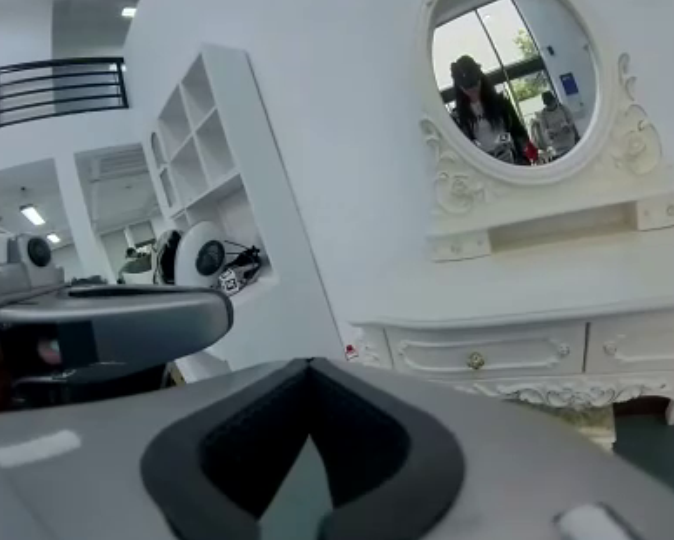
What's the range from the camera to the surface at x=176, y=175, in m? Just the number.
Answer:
1.336
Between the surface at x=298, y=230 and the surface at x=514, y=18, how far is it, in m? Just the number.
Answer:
1.133
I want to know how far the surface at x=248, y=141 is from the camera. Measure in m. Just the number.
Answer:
0.998
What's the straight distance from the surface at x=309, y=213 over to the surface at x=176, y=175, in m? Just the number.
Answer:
0.903
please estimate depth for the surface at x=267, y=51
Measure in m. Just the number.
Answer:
0.928
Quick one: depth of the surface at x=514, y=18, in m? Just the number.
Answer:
0.455
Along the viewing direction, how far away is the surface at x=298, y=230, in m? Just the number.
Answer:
1.204
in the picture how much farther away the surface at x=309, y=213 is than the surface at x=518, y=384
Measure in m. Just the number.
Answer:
0.714
